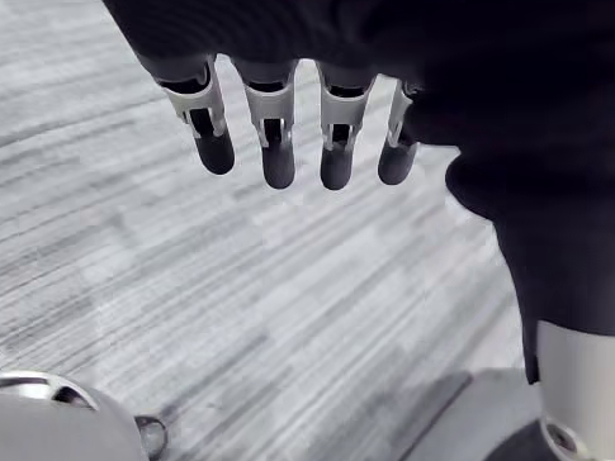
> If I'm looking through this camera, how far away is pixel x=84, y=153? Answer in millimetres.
~598 mm.
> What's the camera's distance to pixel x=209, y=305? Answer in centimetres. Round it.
~60 cm.
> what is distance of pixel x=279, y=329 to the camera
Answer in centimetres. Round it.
~63 cm.
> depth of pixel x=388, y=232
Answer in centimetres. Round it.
~77 cm.
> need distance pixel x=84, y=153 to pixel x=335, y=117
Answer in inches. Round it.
~22 in.
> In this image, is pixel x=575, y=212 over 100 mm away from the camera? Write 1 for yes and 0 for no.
0
